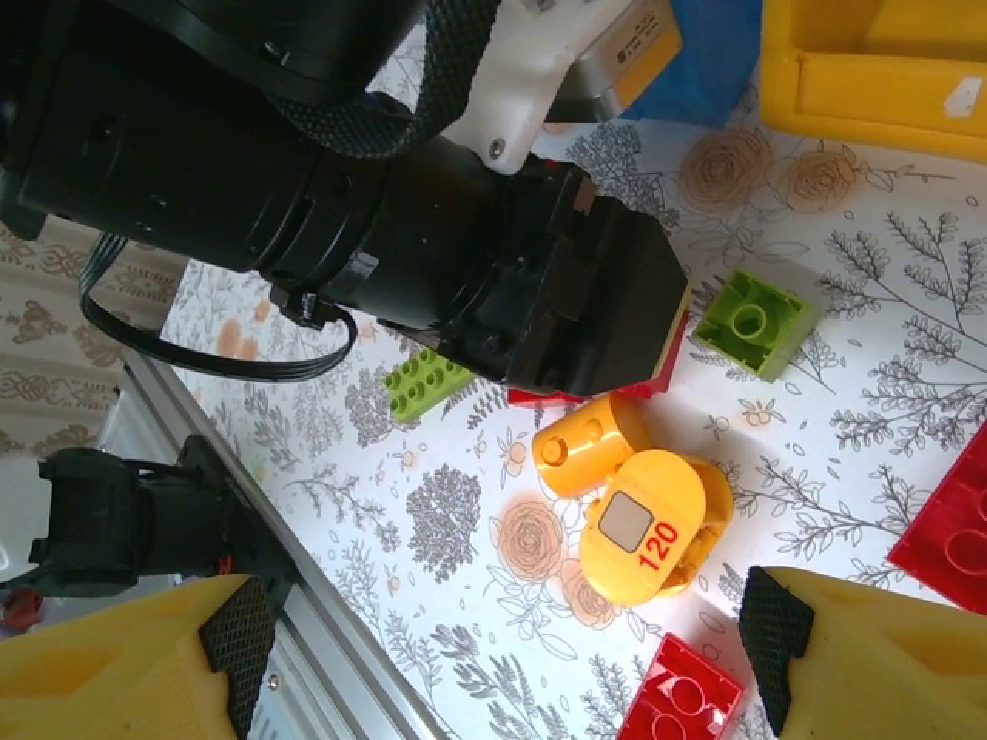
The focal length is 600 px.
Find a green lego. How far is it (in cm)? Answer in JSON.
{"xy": [756, 322], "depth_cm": 22.9}
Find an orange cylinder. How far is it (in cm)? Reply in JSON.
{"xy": [583, 447], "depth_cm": 25.4}
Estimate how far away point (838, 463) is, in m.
0.22
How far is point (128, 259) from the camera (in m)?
0.64
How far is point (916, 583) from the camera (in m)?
0.20
